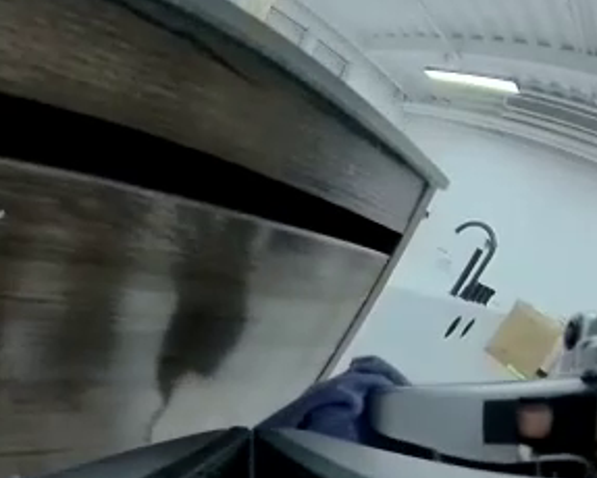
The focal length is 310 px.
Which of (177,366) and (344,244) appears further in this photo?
(344,244)

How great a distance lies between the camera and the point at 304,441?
86 mm

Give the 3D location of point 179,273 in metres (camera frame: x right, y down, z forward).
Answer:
(-0.066, 0.019, 0.167)

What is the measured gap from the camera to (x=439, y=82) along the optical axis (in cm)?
434.9

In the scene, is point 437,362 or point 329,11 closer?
point 437,362

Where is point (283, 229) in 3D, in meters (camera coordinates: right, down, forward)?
(-0.009, -0.006, 0.203)

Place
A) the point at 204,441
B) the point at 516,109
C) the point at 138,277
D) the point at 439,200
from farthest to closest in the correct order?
the point at 439,200, the point at 516,109, the point at 138,277, the point at 204,441

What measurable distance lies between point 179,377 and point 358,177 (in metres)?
0.190

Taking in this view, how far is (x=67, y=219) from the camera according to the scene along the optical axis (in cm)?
11.7

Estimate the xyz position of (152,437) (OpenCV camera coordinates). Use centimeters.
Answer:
(-11.7, 16.4, 21.0)

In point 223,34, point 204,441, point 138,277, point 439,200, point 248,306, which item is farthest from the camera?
point 439,200

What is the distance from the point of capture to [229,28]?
125 mm

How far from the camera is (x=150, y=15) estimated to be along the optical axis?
105 millimetres

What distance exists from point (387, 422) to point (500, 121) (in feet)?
16.085

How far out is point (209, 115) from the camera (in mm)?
138

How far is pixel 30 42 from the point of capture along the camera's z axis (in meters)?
0.080

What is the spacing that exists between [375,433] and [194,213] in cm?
14.9

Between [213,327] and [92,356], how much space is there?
0.263ft

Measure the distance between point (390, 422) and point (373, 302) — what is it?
0.183 m

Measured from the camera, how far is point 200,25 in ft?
0.389

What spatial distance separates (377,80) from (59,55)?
17.762 feet

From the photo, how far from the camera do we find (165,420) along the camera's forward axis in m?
0.210
